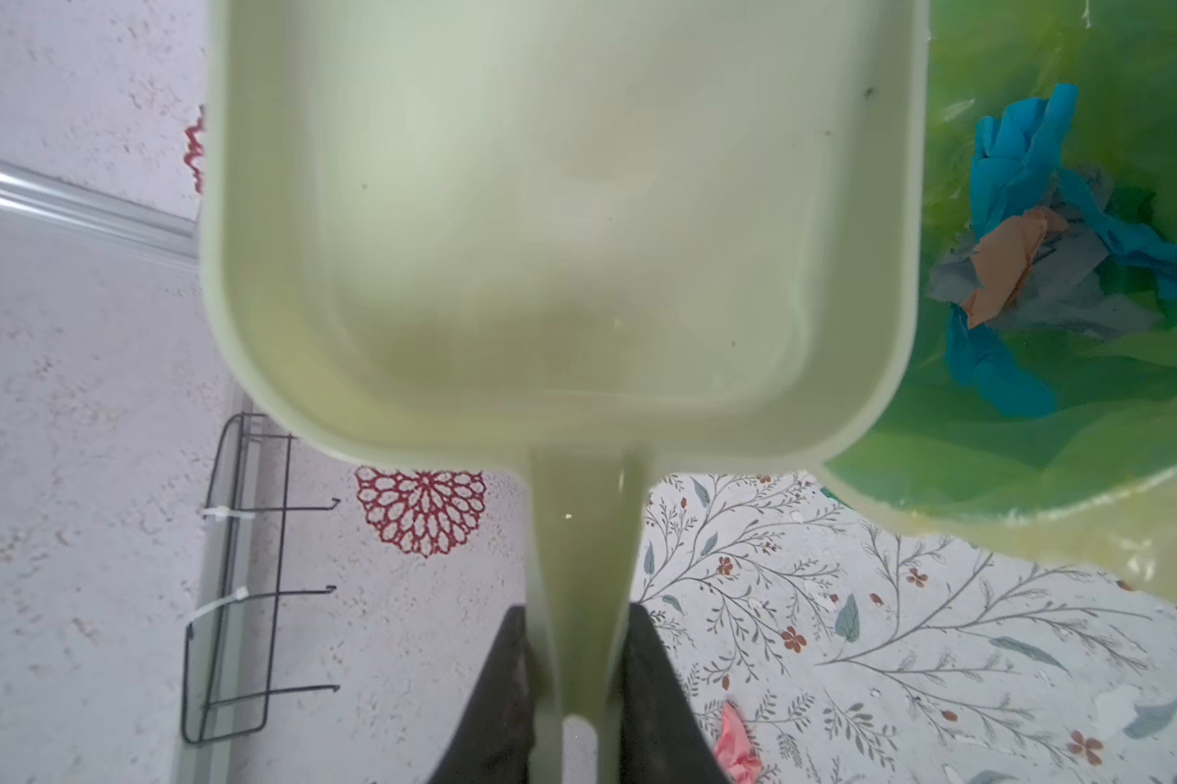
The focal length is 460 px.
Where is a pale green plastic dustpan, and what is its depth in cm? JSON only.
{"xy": [561, 199], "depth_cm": 9.5}
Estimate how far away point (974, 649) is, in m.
0.308
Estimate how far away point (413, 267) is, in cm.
9.0
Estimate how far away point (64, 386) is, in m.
0.400
